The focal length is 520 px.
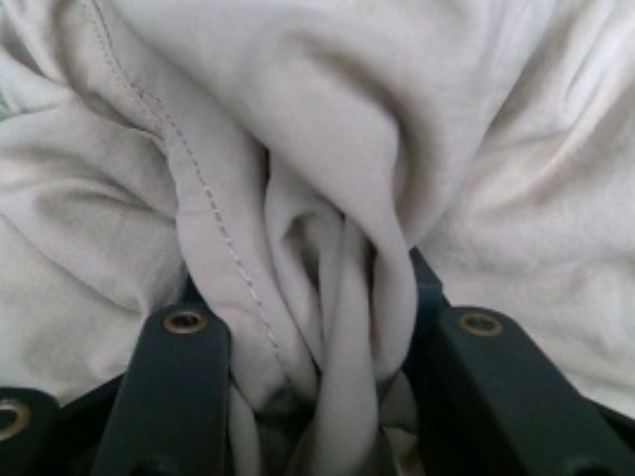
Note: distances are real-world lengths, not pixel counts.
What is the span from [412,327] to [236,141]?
41 millimetres

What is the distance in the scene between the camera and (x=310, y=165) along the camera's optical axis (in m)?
0.078

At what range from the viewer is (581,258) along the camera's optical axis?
11.5 centimetres

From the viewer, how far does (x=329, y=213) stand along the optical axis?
0.082 metres

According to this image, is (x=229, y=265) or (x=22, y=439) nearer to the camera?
(x=22, y=439)

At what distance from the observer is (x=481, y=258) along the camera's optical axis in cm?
11.0

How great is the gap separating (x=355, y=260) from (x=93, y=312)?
57 millimetres

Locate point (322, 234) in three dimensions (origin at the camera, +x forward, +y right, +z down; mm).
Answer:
(83, 1, -1)

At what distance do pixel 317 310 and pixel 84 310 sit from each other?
51 mm

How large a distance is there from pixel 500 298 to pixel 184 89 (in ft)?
0.249

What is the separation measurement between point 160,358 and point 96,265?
0.124 ft

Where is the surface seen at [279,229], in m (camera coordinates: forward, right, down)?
(0.082, -0.006, -0.001)

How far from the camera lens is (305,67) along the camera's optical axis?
0.078 metres

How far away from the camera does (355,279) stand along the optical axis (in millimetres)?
78

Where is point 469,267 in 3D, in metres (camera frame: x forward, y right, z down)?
(0.110, 0.031, 0.006)

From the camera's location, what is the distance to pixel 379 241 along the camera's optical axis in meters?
0.078

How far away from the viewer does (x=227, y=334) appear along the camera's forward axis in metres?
0.073

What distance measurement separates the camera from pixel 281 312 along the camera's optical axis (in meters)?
0.079

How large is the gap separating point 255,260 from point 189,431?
31 millimetres
